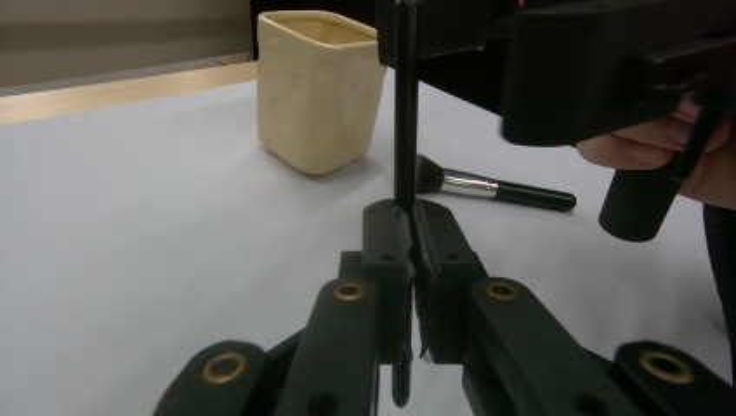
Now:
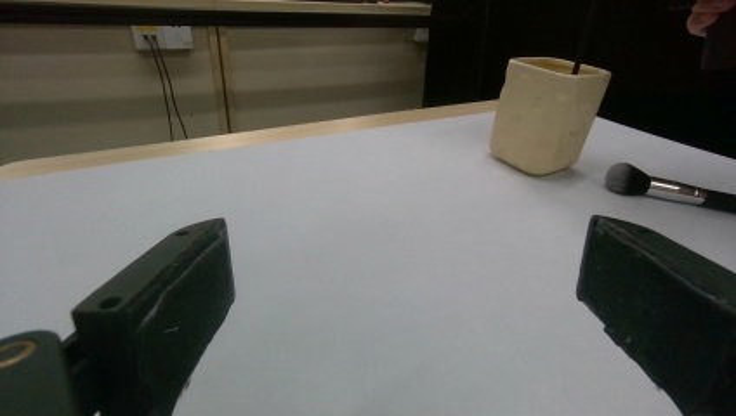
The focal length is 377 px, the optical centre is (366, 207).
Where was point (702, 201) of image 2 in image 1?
[494, 195]
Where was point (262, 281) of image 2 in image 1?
out of view
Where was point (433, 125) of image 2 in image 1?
[196, 100]
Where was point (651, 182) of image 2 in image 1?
[444, 176]
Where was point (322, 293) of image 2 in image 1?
out of view
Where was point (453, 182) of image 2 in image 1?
[189, 203]
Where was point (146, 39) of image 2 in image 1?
out of view
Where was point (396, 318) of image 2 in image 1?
out of view
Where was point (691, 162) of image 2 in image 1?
[493, 134]
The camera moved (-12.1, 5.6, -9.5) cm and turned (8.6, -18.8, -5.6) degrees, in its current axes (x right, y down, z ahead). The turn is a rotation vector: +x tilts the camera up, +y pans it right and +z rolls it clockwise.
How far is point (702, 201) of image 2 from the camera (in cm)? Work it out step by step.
Same point in image 1: (494, 195)
Lens distortion: small
Corrected for the turn = (494, 195) rotated by (-8.6, 18.8, 5.6) degrees = (656, 278)
Shift in y = 278 - 201 = 77 px
Pixels from centre = 278 - 207 = 71 px
Depth = (focal length * move down - pixels from centre * move ahead) / shift = (377 * 5.6 - 71 * (-9.5)) / 77 = (2111.2 - (-674.5)) / 77 = 2785.7 / 77 = 36.2 cm
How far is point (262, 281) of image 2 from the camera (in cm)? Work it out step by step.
Same point in image 1: out of view, so can't triangulate
Depth: about 24.1 cm
